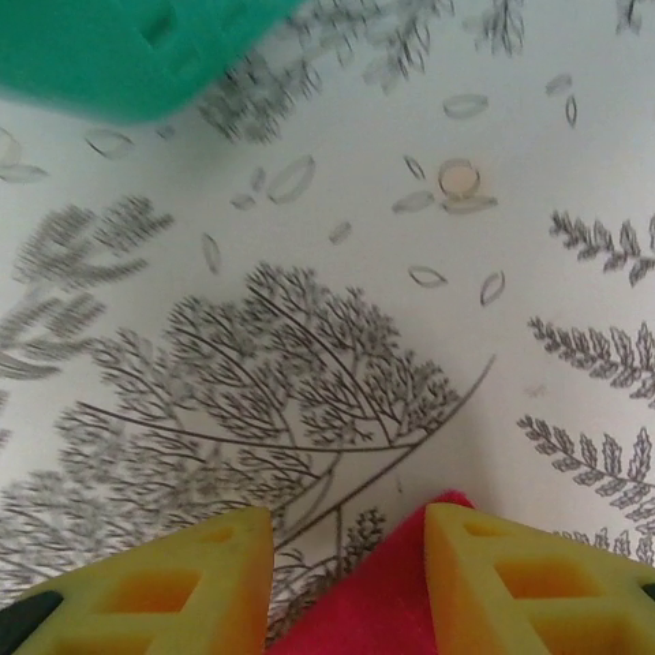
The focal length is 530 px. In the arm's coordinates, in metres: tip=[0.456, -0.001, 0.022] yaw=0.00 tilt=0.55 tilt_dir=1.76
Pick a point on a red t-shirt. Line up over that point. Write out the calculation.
Red t-shirt: at (373, 601)
Going straight down, the gripper lands at: (352, 521)
Offset right in the picture ~ 0.003 m
Offset up in the picture ~ -0.014 m
Picture right, in the arm's axes = (cos(yaw), sin(yaw)) = (cos(0.00), sin(0.00)) = (1.000, 0.000)
Picture up, in the arm's axes = (-sin(yaw), cos(yaw)) = (0.000, 1.000)
Move = offset right * picture right + offset up * picture up = 0.003 * (1.000, 0.000) + (-0.014) * (0.000, 1.000) = (0.003, -0.014) m
Target = tip + move = (0.456, -0.001) + (0.003, -0.014) = (0.459, -0.015) m
Distance to move = sqrt(0.003**2 + (-0.014)**2) = 0.014 m
Lined up to begin with (within 0.02 m)? 0.014 < 0.02, so yes
